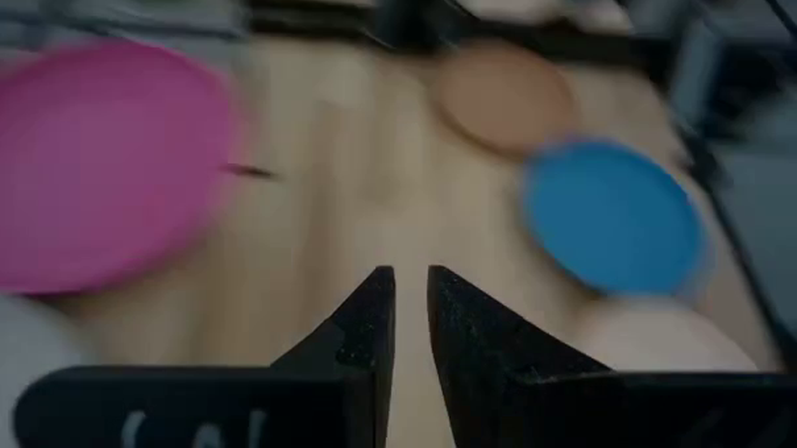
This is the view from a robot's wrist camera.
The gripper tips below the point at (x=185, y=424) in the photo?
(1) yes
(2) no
2

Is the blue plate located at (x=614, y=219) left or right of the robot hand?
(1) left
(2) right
2

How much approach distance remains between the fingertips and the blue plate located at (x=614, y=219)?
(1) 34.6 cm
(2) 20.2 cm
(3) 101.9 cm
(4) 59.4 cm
1

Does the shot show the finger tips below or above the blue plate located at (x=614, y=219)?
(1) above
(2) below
2

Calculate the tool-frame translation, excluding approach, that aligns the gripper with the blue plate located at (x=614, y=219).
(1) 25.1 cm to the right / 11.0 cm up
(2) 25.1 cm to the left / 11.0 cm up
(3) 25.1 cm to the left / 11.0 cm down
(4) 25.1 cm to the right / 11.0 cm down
4

